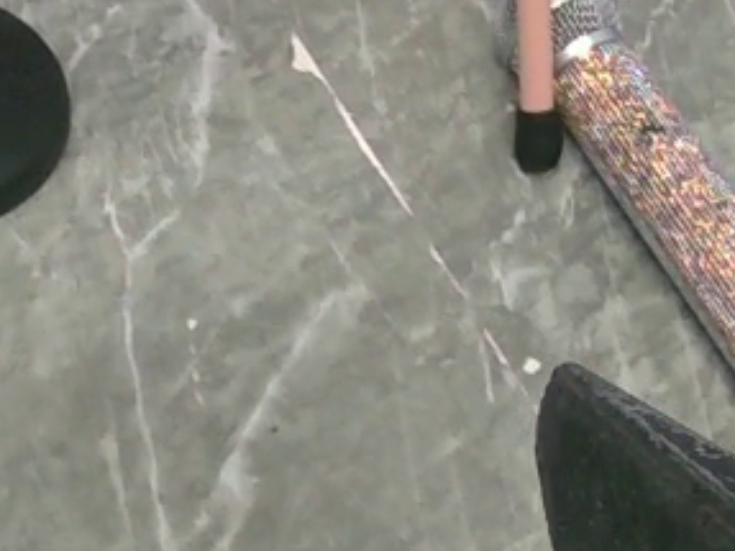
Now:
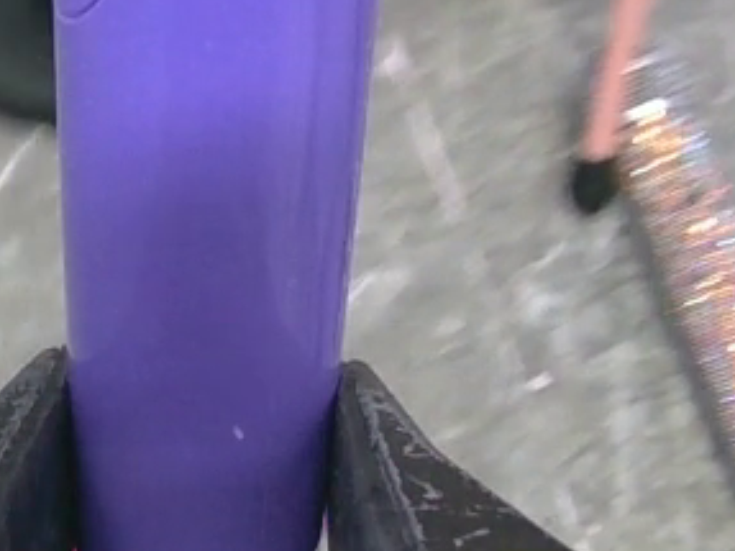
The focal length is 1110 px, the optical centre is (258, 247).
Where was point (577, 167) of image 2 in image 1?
[520, 125]
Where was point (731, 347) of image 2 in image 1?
[726, 278]
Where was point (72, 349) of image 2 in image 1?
moved
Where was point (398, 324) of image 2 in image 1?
[369, 341]
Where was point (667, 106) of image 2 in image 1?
[592, 43]
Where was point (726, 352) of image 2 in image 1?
[722, 285]
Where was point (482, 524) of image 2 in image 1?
on the gripper
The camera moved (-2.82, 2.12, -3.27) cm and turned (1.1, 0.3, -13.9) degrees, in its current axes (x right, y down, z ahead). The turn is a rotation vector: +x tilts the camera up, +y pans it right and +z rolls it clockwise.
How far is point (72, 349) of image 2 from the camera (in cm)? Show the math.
Match in image 1: it moved, so can't triangulate
Estimated depth ≈ 12.6 cm
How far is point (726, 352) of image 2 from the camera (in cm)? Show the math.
Match in image 1: (722, 285)
Lens distortion: small
Corrected for the turn = (722, 285) rotated by (-1.1, -0.3, 13.9) degrees = (691, 416)
Shift in y = 416 − 352 = 64 px
Pixels from centre = 416 − 247 = 169 px
Depth = (focal length × move down − pixels from centre × move ahead) ÷ shift = (1110 × 2.12 − 169 × (-3.27)) ÷ 64 = (2353.2 − (-552.63)) ÷ 64 = 2905.83 ÷ 64 = 45.4 cm
